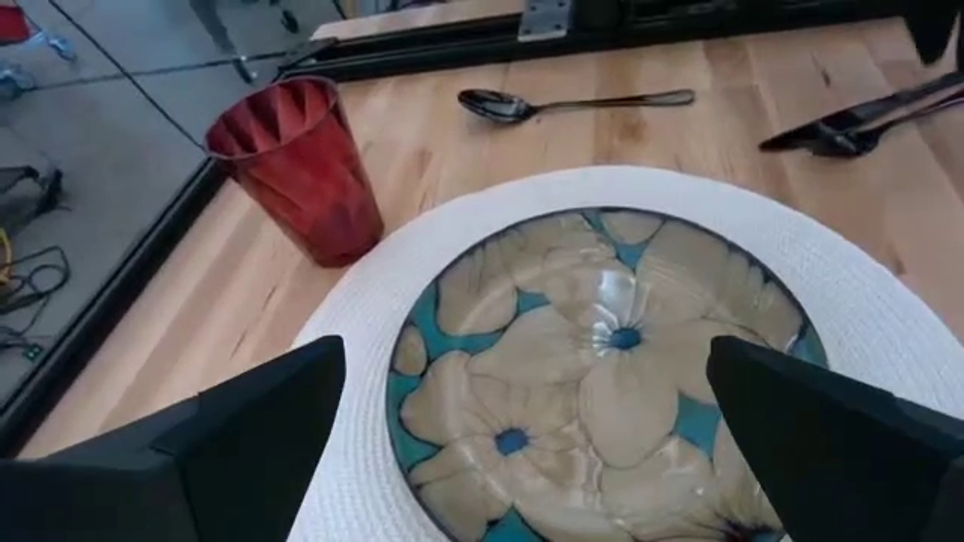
To reach the floral-patterned bowl at (603, 347), which way would the red cup at (302, 166) need to slide across the image, right or left?
right

For the gripper to back away from the red cup at (302, 166), is the correct image-space direction up or down?
down

To be placed on the floral-patterned bowl at (603, 347), does the red cup at (302, 166) have to go down or up in the frame?
down

Would the fingertips stop short of being level with the floral-patterned bowl at (603, 347) if the gripper moved 30 centimetres the way it points?
No

